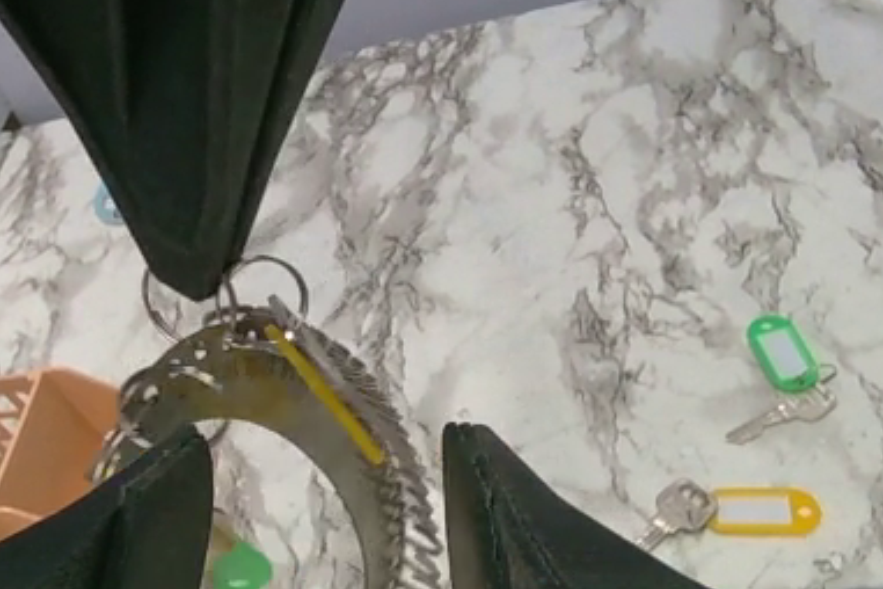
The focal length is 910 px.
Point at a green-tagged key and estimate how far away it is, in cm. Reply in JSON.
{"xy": [782, 353], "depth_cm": 44.4}
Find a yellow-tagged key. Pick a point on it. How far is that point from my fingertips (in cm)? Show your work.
Where the fingertips would meet: pixel (325, 445), depth ≈ 14.9 cm
Yellow-tagged key: pixel (749, 511), depth ≈ 40.1 cm
Forward = object depth - fingertip depth = 40.1 - 14.9 = 25.2 cm
Right of the fingertips ≈ 17.5 cm
Down from the fingertips ≈ 6.1 cm
Distance = √(forward² + right² + down²) = √(25.2² + 17.5² + 6.1²) = 31.3 cm
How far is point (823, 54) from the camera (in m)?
0.572
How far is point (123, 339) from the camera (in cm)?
60.6
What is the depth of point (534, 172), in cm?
58.5
